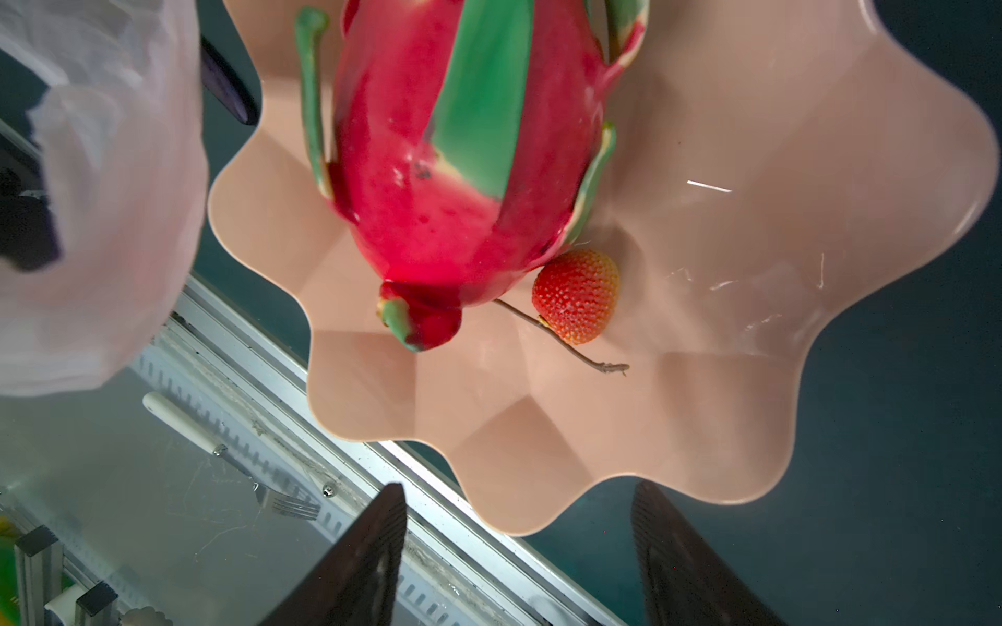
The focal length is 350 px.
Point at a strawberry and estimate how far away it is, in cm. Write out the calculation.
Pixel: (575, 288)
Edge pixels: (549, 326), (610, 258)
Apparent size = √((610 - 549)² + (326 - 258)²) = 91 px
True size ≈ 3.8 cm
Distance = focal length · true size / apparent size = 350 · 3.8 / 91 = 14.6 cm
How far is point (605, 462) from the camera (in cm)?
15.6
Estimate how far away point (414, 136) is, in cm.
8.7
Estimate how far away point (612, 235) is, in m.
0.16
